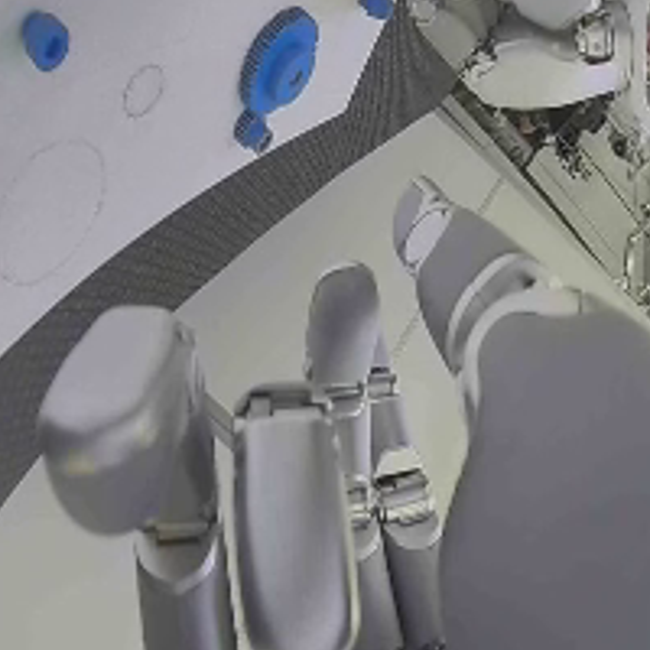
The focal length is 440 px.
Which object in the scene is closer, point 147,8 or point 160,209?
point 147,8

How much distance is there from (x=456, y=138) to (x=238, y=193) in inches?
41.26

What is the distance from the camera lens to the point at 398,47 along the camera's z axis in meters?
0.451

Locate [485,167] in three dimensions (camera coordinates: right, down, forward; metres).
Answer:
(0.476, -0.404, 1.278)

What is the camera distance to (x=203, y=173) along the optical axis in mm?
309

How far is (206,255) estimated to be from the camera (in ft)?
1.329

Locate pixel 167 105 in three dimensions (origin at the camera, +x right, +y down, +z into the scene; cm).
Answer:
(-9.0, -9.5, 23.4)

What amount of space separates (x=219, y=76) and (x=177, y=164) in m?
0.050

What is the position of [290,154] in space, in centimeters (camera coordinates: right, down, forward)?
(-3.7, -13.0, 42.4)

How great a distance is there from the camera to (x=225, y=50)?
0.244m

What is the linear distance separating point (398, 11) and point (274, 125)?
6.10 inches

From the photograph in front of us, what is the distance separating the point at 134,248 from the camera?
295 millimetres

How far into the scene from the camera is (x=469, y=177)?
1.246 meters

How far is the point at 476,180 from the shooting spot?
1255mm

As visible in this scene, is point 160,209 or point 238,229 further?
point 238,229

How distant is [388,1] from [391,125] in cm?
33.3

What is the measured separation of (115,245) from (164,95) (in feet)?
0.266

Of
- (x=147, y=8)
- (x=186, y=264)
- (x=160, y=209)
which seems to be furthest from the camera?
(x=186, y=264)

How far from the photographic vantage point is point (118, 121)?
0.210m

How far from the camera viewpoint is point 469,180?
1.243 meters

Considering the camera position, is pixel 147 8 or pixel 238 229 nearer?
pixel 147 8

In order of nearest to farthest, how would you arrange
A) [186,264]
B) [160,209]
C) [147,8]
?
[147,8], [160,209], [186,264]

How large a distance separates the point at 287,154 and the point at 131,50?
9.38 inches
